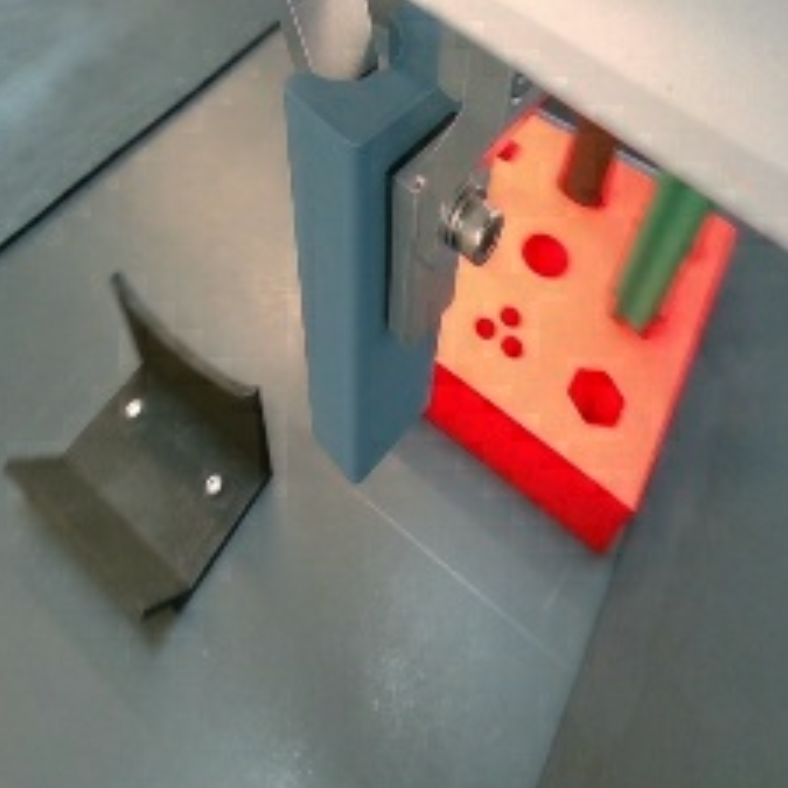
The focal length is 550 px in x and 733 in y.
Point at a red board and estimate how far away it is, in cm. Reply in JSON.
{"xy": [537, 376], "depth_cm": 34.9}
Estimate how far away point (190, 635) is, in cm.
32.0
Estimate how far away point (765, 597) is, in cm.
26.8
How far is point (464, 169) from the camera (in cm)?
11.6
